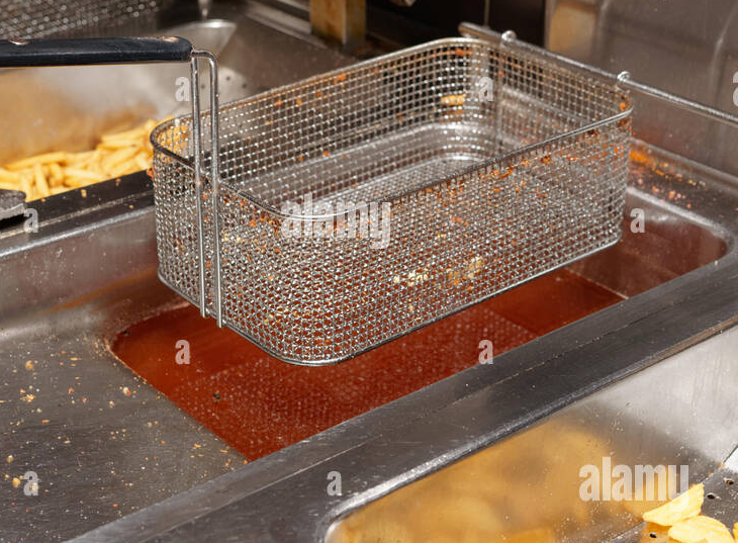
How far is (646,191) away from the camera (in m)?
1.47

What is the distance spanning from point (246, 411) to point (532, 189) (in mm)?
364

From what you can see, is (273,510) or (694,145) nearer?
(273,510)

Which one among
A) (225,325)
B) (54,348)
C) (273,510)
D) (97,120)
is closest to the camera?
(273,510)

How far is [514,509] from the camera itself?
1.11 m

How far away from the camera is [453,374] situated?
123 centimetres

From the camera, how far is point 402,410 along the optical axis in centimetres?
110

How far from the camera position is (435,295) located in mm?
1190

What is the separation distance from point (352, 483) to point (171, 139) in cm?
43

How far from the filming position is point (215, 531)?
95 cm

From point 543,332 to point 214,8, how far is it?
87cm

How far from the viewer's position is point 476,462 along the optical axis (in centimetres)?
106

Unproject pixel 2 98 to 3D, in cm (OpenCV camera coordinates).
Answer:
(-51, -24, 179)

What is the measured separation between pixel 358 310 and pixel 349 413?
0.64 feet

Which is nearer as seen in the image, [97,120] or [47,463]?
[47,463]

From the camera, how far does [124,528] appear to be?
0.96m

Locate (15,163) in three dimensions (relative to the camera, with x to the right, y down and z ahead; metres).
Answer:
(-0.50, -0.15, 1.81)

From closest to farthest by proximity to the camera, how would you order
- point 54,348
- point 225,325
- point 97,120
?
point 225,325, point 54,348, point 97,120

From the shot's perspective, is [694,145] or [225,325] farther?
[694,145]

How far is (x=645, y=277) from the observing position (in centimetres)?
148

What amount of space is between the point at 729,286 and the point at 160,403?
0.57 metres

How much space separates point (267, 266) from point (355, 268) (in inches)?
3.1

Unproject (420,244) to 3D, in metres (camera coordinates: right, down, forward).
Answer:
(0.05, -0.02, 1.17)
